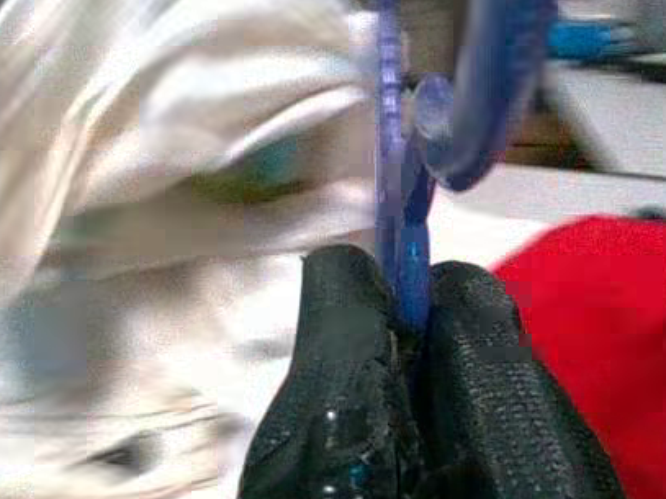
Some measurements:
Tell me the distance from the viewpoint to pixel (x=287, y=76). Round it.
0.26 m
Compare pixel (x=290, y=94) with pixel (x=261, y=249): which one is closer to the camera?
Pixel (x=290, y=94)
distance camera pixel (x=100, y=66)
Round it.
0.24 m
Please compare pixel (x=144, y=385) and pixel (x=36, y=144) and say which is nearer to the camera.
Pixel (x=36, y=144)
